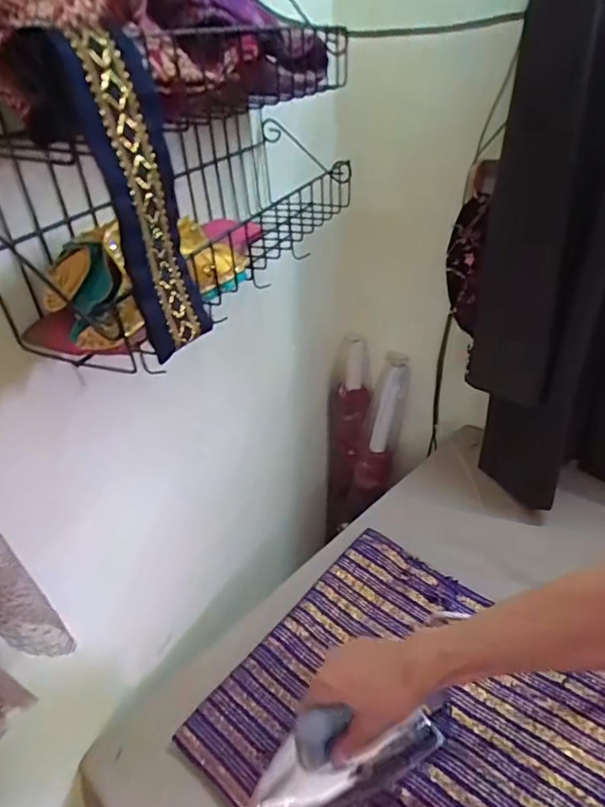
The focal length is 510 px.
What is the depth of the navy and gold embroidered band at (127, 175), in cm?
28.6
